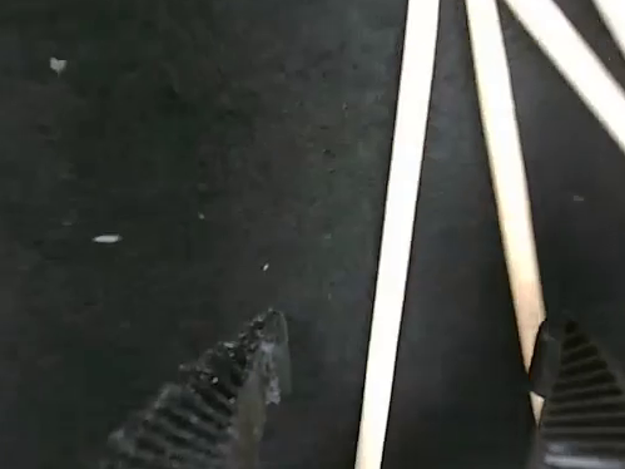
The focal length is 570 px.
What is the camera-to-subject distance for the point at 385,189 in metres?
0.124

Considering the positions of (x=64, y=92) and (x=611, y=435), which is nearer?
(x=611, y=435)

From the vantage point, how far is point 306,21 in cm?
11.7

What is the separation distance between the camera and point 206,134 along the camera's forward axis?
120mm

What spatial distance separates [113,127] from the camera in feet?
0.387

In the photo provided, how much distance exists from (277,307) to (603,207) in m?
0.077

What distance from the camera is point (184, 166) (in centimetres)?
12.0

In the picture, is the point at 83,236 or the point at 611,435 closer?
the point at 611,435

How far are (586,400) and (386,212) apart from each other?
0.177ft

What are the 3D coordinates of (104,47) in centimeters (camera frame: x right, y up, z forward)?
(-4.1, 3.7, 11.5)

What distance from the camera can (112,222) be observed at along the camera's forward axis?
12.2cm

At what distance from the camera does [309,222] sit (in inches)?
4.90

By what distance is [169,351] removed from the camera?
0.128 metres

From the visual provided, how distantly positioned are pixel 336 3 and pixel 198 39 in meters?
0.029

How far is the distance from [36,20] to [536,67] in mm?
101

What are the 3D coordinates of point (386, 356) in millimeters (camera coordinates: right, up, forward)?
(17, -29, 132)

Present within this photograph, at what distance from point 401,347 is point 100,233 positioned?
0.234ft

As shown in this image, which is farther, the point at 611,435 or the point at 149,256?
the point at 149,256

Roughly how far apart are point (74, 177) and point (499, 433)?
0.114 meters

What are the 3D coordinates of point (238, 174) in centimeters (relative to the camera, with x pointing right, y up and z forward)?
(-1.6, 1.3, 12.1)

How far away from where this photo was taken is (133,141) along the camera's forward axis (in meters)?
0.119
